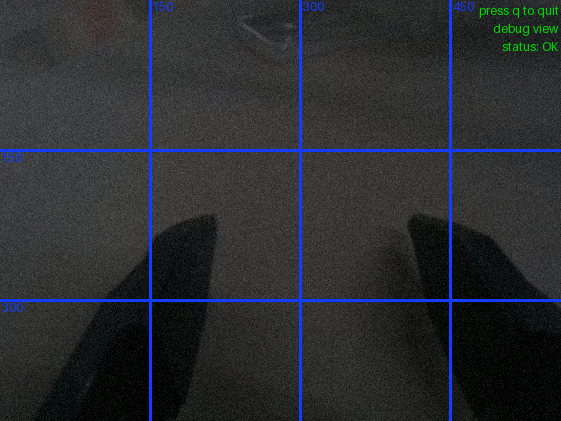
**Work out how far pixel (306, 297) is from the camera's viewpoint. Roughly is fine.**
~97 mm

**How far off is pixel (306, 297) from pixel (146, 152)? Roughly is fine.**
~94 mm

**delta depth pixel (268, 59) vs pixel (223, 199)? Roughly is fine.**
~86 mm

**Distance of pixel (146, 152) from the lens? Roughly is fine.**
~145 mm

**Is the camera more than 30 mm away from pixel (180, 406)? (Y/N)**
Y

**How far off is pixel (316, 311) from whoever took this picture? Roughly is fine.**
~94 mm

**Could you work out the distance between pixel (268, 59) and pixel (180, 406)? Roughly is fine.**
~194 mm

